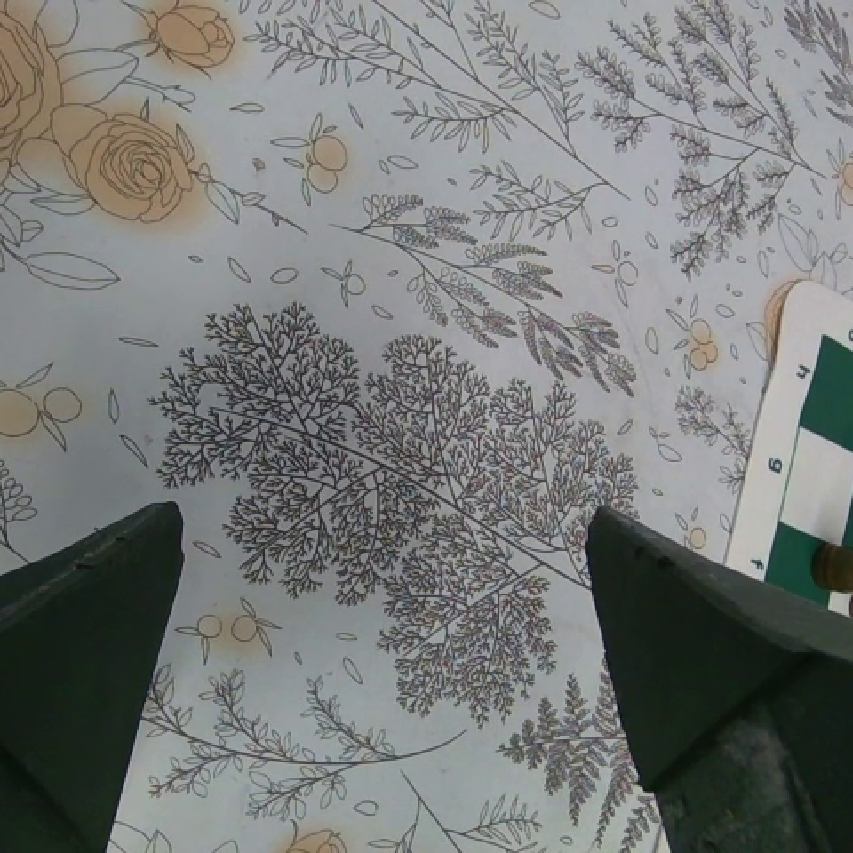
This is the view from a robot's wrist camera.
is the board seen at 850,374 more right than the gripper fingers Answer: yes
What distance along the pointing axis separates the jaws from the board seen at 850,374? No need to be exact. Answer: 11 centimetres
